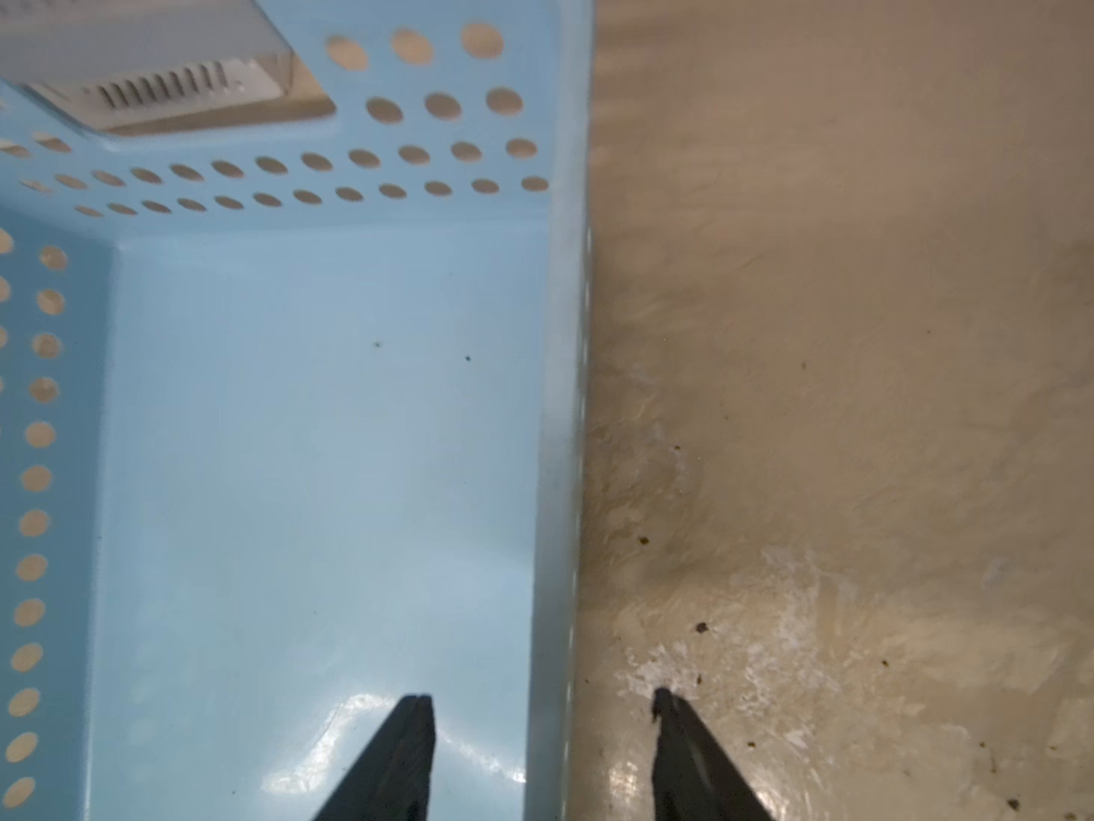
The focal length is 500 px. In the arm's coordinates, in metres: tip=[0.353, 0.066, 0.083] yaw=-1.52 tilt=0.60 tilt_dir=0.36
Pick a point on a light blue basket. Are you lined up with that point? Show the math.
Light blue basket: pixel (208, 446)
Going straight down, the gripper lands at: (544, 732)
Gap right in the picture ≈ -0.146 m
Gap up in the picture ≈ 0.058 m
Picture right, in the arm's axes = (cos(yaw), sin(yaw)) = (cos(-1.52), sin(-1.52)) = (0.051, -0.999)
Picture up, in the arm's axes = (-sin(yaw), cos(yaw)) = (0.999, 0.051)
Move = gap right × picture right + gap up × picture up = -0.146 × (0.051, -0.999) + 0.058 × (0.999, 0.051) = (0.050, 0.149) m
Goal = tip + move = (0.353, 0.066) + (0.050, 0.149) = (0.403, 0.215) m
Length of the move = √(0.050² + 0.149²) = 0.157 m
Lined up (within 0.02 m)? 0.157 ≥ 0.02, so no
